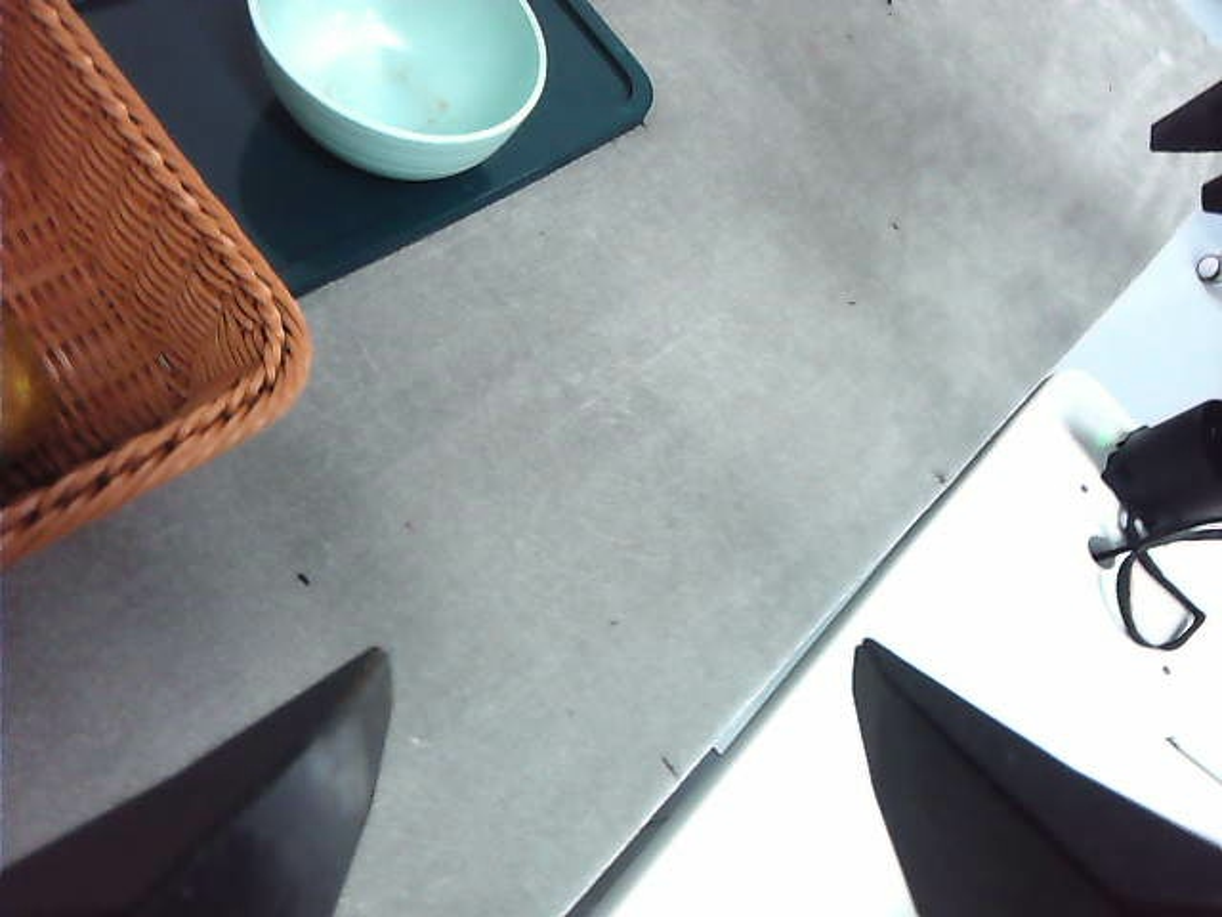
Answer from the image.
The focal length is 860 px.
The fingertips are 0.218 m off the work surface.
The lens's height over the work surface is 0.333 m.
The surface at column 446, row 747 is 0.000 m above the work surface.
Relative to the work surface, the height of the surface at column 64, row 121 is 0.046 m.
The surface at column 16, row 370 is 0.069 m above the work surface.
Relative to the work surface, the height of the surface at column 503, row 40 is 0.042 m.
